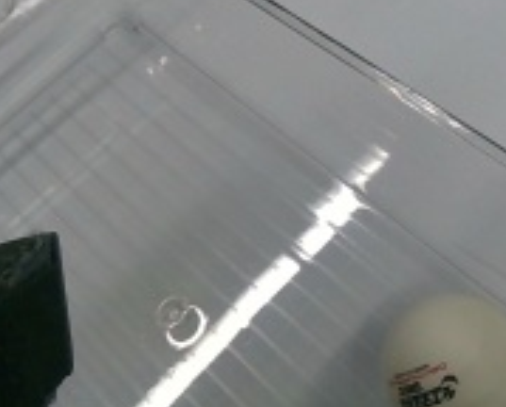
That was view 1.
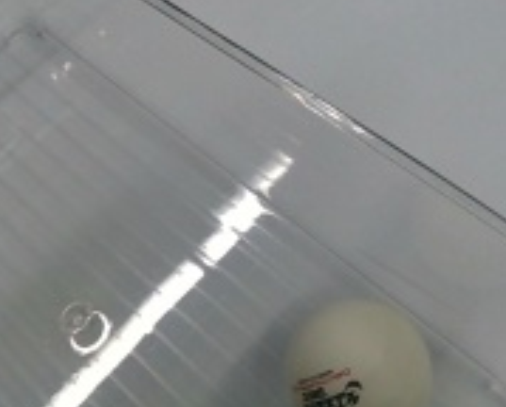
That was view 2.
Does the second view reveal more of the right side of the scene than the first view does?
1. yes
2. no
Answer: 1. yes
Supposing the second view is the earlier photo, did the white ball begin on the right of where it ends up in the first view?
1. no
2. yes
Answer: 1. no
